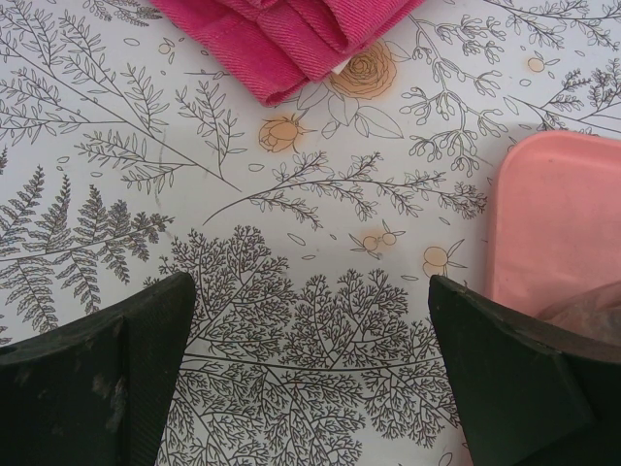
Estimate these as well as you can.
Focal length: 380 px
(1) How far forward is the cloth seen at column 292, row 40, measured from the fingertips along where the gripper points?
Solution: About 3.5 inches along the axis.
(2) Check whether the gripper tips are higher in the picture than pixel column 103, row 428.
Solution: Yes.
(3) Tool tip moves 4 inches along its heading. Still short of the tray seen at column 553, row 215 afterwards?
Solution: No.
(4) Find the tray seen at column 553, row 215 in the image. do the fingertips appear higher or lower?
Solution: In the image, the fingertips appear lower than the tray seen at column 553, row 215.
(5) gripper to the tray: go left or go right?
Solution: Right!
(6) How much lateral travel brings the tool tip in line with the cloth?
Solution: It's 0.3 inches left.
